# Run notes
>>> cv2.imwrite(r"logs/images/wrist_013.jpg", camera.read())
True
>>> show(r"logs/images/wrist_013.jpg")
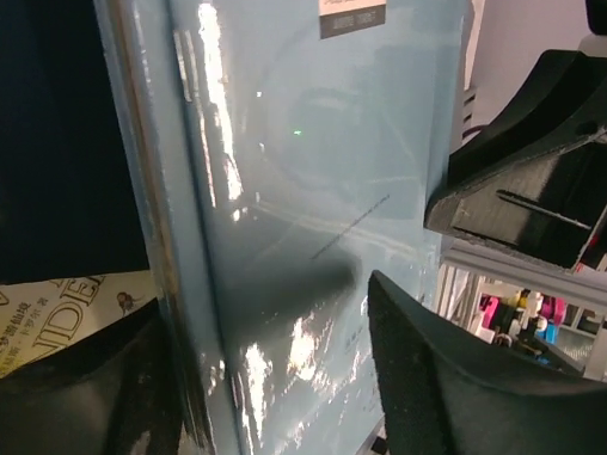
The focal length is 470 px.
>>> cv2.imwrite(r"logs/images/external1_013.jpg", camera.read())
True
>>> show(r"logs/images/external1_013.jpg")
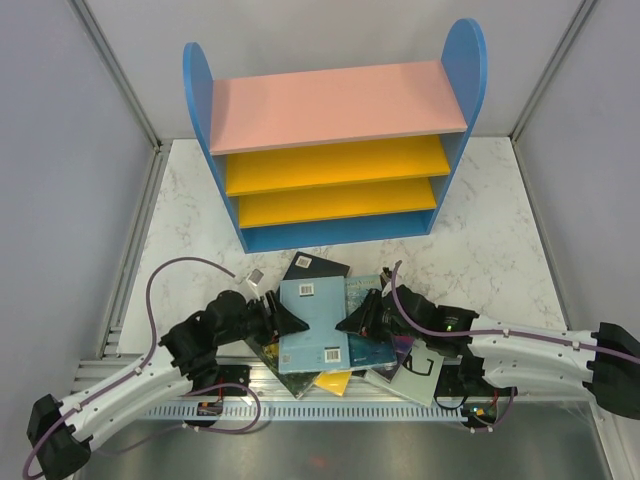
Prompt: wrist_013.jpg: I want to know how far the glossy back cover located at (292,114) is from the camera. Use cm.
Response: 10.6 cm.

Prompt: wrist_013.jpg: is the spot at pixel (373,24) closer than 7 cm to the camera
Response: No.

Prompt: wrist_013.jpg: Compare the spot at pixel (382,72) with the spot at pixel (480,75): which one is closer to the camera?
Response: The spot at pixel (382,72).

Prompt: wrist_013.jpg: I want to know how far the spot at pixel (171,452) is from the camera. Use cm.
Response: 10.4 cm.

